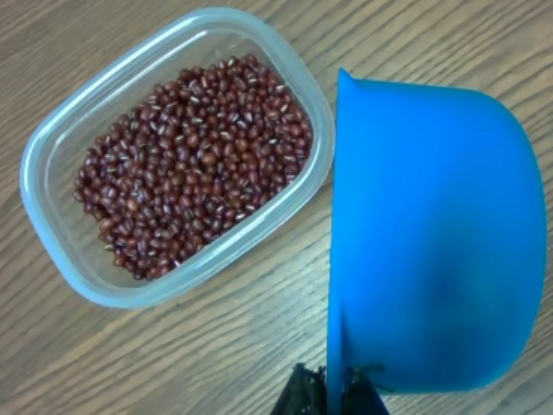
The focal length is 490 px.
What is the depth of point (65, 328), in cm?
32.1
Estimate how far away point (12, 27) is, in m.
0.34
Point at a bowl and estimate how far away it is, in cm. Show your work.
Location: (215, 33)
Opposite edges: (48, 251), (306, 67)
Size in pixels = √((306 − 48)² + (251 − 67)²) = 317 px
Physical size ≈ 16.1 cm
Depth = focal length × physical size ÷ size in pixels = 490 × 16.1 ÷ 317 = 24.9 cm
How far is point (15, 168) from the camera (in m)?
0.34
